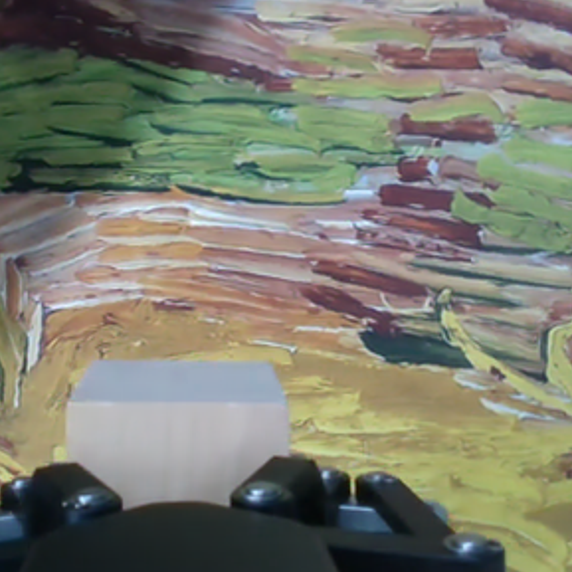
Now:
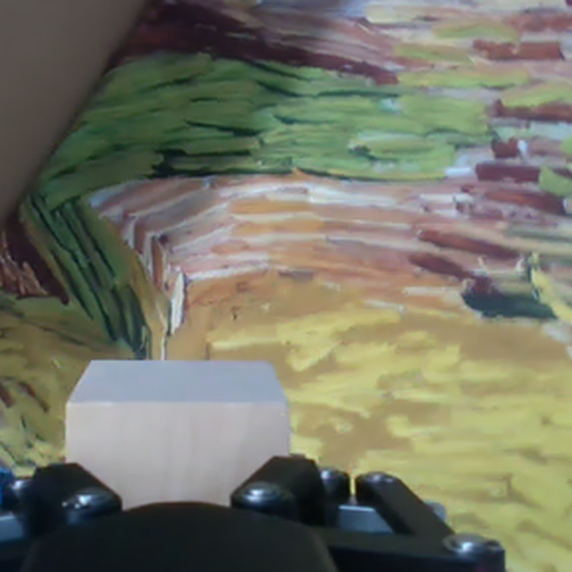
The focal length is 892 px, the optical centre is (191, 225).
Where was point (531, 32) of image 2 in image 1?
[445, 37]
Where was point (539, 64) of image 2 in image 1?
[453, 73]
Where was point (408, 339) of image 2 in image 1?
[300, 384]
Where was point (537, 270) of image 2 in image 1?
[448, 309]
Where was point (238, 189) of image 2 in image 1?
[108, 207]
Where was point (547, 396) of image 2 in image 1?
[458, 454]
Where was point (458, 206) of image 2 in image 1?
[358, 234]
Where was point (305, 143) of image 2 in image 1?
[186, 157]
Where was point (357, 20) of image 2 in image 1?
[246, 17]
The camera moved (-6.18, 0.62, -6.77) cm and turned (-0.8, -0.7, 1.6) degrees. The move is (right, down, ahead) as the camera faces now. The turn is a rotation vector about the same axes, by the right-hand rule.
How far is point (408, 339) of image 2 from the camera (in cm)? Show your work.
Match in image 1: (300, 384)
Lens distortion: small
Without the rotation = (300, 384) rotated by (0.8, 0.7, -1.6) degrees = (315, 368)
Parallax in x = 315 - 408 = -93 px
Pixels from centre = 315 - 191 = 124 px
Depth = (focal length * move right - pixels from centre * move ahead) / parallax = (892 * (-6.18) - 124 * (-6.77)) / (-93) = (-5512.56 - (-839.48)) / (-93) = -4673.08 / (-93) = 50.2 cm
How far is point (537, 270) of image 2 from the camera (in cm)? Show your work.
Match in image 1: (448, 309)
Lens distortion: small
Without the rotation = (448, 309) rotated by (0.8, 0.7, -1.6) degrees = (462, 289)
Parallax in x = 462 - 537 = -75 px
Pixels from centre = 462 - 191 = 271 px
Depth = (focal length * move right - pixels from centre * move ahead) / parallax = (892 * (-6.18) - 271 * (-6.77)) / (-75) = (-5512.56 - (-1834.67)) / (-75) = -3677.89 / (-75) = 49.0 cm
